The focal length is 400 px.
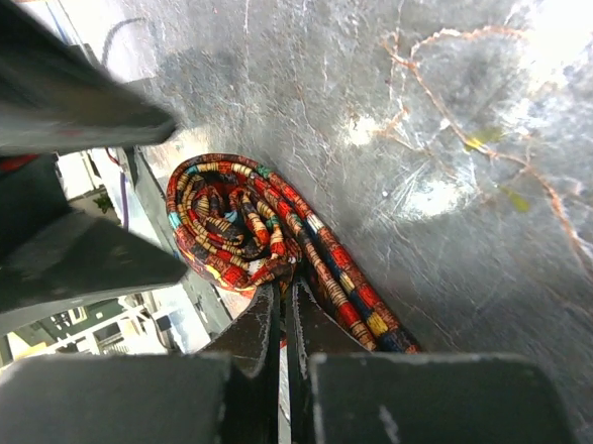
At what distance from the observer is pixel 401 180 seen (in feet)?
0.296

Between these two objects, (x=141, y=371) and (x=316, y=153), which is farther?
(x=316, y=153)

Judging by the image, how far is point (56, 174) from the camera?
0.667 ft

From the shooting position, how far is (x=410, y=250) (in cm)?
9.6

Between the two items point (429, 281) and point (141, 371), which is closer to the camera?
point (141, 371)

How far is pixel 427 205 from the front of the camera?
86 millimetres

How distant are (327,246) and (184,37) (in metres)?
0.116

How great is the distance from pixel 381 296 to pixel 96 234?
0.530 ft

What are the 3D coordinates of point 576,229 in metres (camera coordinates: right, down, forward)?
(0.043, 0.001, 0.061)

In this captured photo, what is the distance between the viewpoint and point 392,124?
0.086 metres

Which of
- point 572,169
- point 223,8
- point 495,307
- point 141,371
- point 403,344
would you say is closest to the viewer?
point 141,371

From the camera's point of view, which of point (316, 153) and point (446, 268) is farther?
point (316, 153)

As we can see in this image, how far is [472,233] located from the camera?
0.079 metres

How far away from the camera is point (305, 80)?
10.7 centimetres

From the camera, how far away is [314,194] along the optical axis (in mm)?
126

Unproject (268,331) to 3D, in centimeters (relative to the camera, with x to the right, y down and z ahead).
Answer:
(-0.6, 2.5, 8.9)

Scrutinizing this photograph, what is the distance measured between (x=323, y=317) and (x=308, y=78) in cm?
6.3

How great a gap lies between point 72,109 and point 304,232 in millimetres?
85

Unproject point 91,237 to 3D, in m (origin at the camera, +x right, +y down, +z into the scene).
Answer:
(-0.108, 0.008, 0.206)

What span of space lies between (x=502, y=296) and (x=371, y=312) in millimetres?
42

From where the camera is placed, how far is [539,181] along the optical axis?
0.063 m

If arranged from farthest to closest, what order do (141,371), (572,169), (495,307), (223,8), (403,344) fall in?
(223,8) > (403,344) > (495,307) > (572,169) > (141,371)

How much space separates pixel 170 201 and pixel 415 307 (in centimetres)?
9.0
